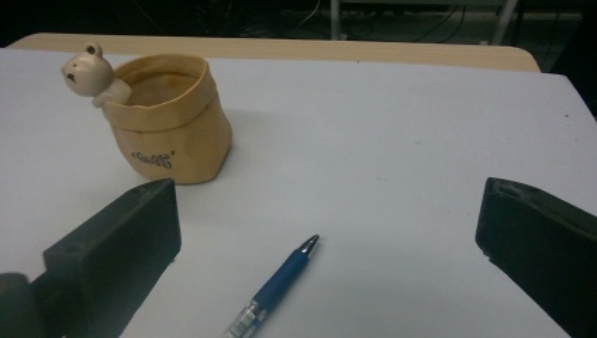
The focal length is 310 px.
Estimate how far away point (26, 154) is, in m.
0.29
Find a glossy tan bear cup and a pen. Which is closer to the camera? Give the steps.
Glossy tan bear cup: at (171, 124), depth ≈ 19.5 cm
Pen: at (268, 296), depth ≈ 16.6 cm
Depths: 16.6 < 19.5
Answer: pen
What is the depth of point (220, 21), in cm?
169.4
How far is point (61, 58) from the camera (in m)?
0.42
